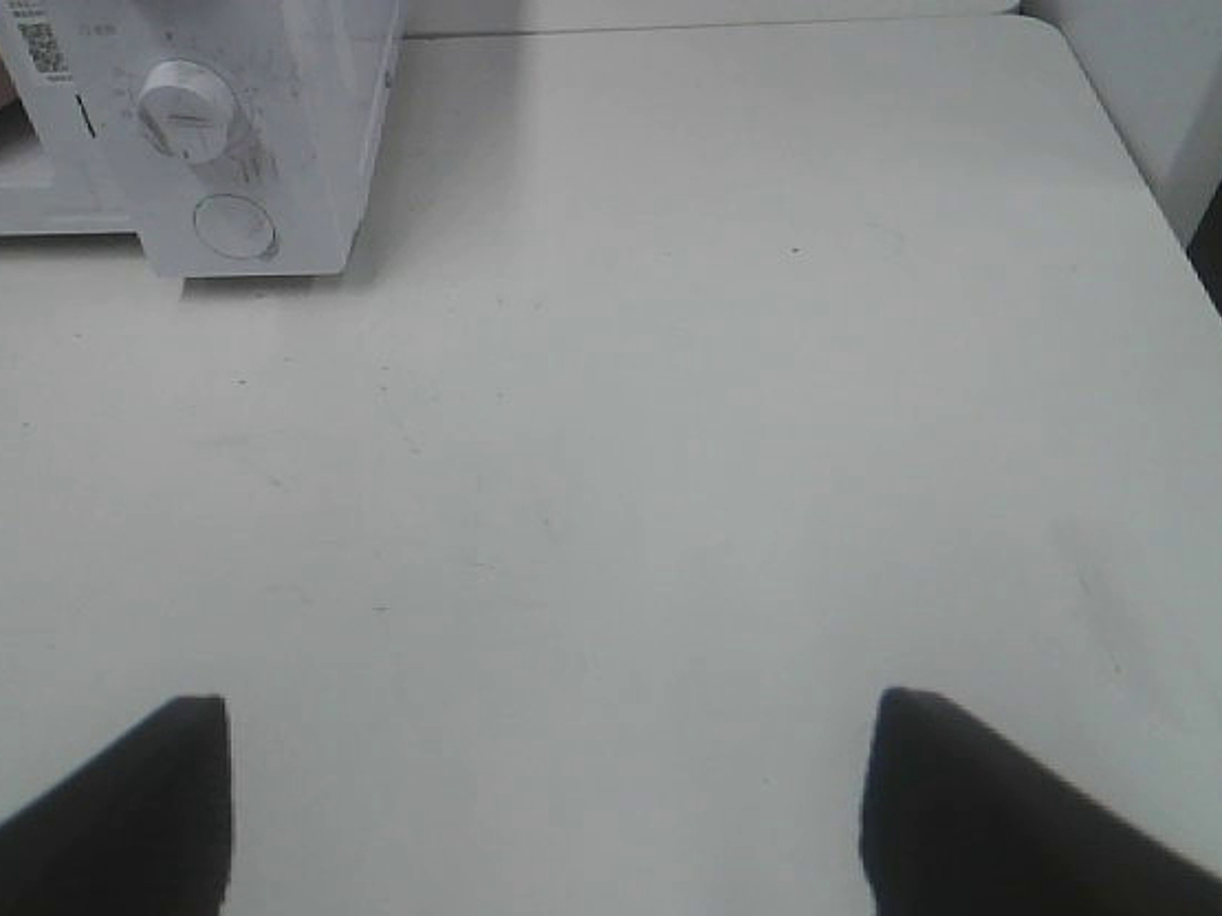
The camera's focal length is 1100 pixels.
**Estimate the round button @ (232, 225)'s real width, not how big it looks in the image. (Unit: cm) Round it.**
~4 cm

